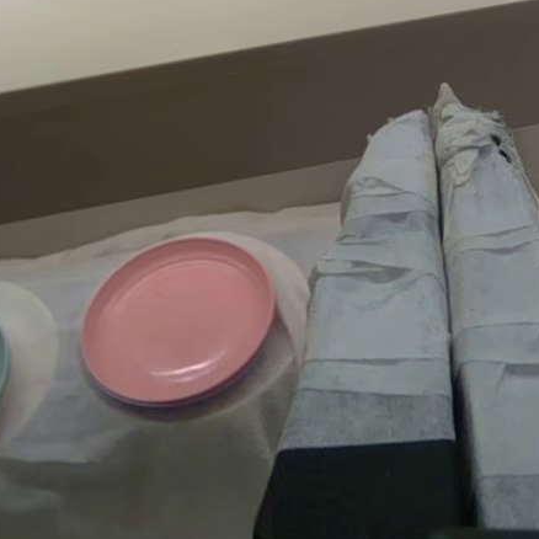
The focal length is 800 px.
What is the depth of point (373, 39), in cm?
43.8
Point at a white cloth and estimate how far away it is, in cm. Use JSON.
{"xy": [111, 499], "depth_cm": 73.1}
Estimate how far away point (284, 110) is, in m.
0.462
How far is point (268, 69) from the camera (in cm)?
44.0
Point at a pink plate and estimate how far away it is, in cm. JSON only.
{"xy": [176, 326], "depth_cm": 79.9}
